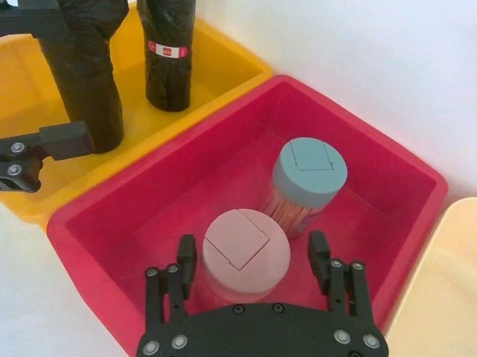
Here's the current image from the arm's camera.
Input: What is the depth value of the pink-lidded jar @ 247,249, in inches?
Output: approx. 6.2 inches
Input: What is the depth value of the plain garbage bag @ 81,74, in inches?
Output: approx. 8.0 inches
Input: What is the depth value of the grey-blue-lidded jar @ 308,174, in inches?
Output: approx. 7.7 inches
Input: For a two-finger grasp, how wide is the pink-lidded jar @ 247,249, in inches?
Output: approx. 1.9 inches
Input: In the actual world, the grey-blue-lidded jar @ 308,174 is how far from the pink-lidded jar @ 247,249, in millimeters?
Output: approx. 70 millimeters
